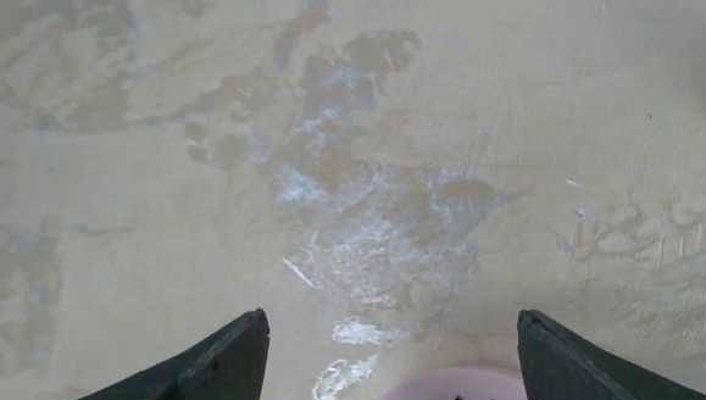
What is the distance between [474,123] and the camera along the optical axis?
228 millimetres

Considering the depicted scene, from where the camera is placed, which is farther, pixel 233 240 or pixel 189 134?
pixel 189 134

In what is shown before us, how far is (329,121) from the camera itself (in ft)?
0.83

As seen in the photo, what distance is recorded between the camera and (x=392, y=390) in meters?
0.19

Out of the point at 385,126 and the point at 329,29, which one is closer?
the point at 385,126

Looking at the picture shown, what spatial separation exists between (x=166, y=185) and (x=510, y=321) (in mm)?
181

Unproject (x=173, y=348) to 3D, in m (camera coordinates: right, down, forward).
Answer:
(-0.083, 0.069, 0.250)

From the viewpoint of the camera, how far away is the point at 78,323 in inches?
10.73

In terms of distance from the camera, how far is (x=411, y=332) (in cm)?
21.2

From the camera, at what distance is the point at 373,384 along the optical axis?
21.2 centimetres

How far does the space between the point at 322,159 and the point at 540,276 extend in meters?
0.11

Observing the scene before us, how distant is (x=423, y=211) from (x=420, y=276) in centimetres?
2.8

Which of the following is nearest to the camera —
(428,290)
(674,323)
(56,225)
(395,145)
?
(674,323)

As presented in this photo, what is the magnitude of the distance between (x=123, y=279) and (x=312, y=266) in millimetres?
102

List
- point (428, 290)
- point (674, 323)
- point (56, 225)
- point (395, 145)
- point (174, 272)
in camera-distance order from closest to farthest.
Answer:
point (674, 323) → point (428, 290) → point (395, 145) → point (174, 272) → point (56, 225)

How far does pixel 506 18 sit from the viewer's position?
0.24 meters

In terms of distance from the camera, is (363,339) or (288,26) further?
(288,26)

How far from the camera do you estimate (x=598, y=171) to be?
0.669 ft

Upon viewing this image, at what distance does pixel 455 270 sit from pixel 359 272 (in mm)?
42

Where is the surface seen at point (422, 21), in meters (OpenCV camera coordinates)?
(0.033, -0.083, 0.251)

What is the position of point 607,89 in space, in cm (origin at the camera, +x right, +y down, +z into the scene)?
(10.4, -4.5, 21.1)

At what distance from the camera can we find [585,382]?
0.306ft

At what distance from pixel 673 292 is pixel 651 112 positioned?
0.234ft
